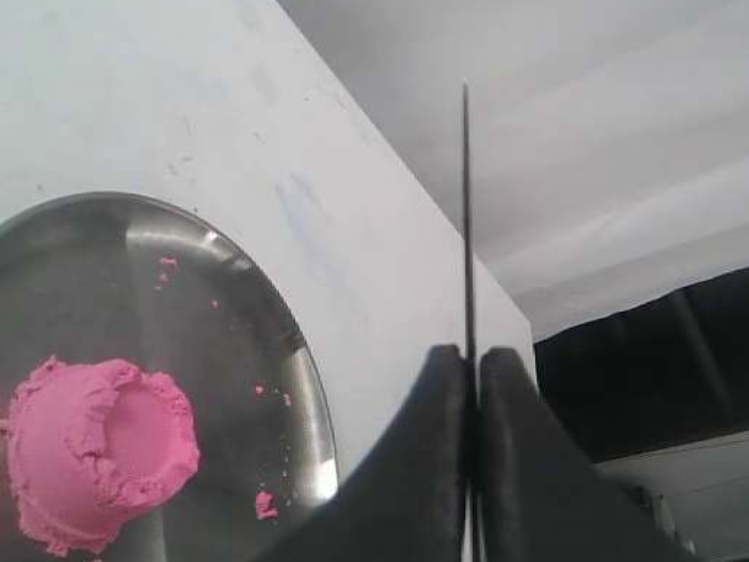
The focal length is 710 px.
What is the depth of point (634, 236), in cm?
100.9
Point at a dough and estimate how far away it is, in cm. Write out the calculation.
Pixel: (102, 452)
Opposite edges: (26, 379), (148, 510)
Size in the image = √((148 − 26)² + (510 − 379)²) = 179 px
Actual size ≈ 7.3 cm
Distance = focal length × actual size ÷ size in the image = 710 × 7.3 ÷ 179 = 29.0 cm
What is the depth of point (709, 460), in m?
2.208
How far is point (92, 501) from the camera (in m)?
0.270
